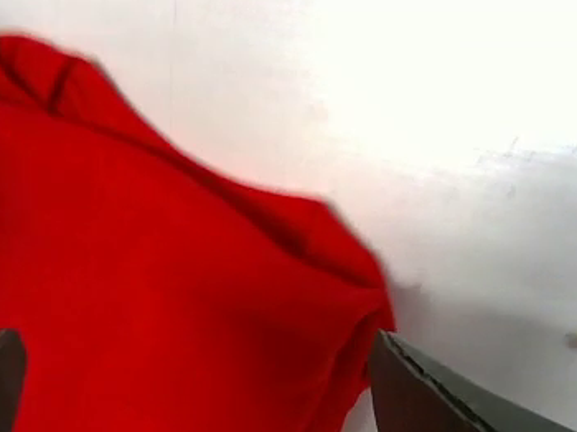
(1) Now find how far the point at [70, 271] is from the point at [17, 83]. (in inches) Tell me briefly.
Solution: Estimated: 3.6 inches.
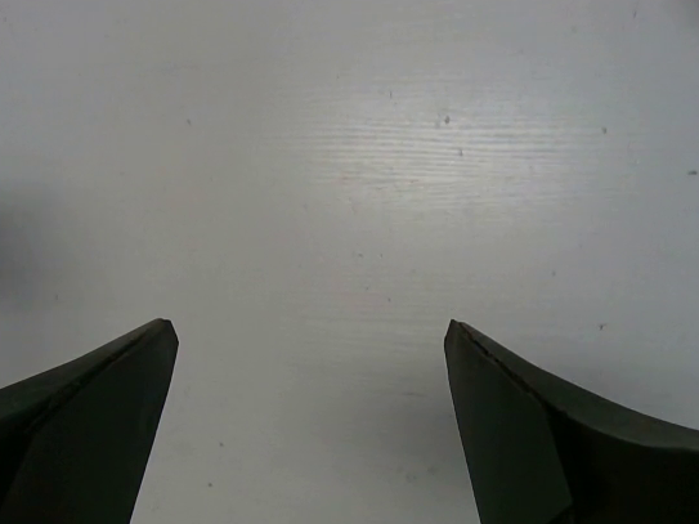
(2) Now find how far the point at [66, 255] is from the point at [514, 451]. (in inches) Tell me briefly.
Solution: Estimated: 16.2 inches.
